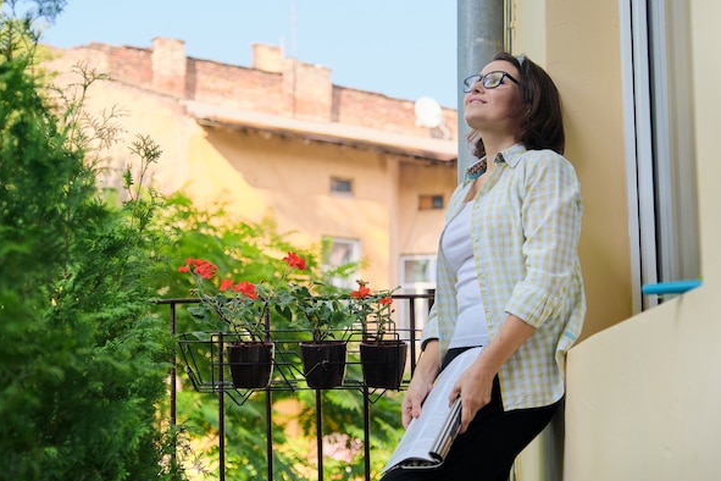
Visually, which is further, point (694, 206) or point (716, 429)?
point (694, 206)

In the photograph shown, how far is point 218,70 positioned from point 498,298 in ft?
42.9

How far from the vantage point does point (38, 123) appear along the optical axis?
1.69m

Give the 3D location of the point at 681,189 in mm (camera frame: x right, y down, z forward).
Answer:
(693, -109, 2204)

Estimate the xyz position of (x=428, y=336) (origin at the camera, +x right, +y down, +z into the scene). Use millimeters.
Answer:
(165, 231, 2469)

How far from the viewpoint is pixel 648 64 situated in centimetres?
239

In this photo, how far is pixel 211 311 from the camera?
3.46 metres

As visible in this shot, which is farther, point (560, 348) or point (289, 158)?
point (289, 158)

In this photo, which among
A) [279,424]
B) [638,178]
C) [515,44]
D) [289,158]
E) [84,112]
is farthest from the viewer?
[289,158]

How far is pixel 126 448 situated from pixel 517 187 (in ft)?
3.16

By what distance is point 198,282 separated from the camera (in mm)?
3684

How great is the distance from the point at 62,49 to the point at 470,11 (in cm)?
1070

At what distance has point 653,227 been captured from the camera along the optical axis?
7.84 feet

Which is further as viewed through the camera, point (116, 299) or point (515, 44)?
point (515, 44)

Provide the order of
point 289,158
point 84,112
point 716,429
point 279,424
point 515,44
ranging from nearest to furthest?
point 716,429 → point 84,112 → point 515,44 → point 279,424 → point 289,158

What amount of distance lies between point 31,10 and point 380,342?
1791mm

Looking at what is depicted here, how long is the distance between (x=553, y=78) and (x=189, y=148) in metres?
11.1

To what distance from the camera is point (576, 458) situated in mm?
2167

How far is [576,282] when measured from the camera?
2.15 metres

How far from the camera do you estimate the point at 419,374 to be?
7.90 ft

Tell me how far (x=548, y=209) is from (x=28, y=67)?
1.04m

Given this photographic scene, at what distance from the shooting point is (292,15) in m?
18.0

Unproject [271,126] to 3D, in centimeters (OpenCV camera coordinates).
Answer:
(-120, -154, 1379)
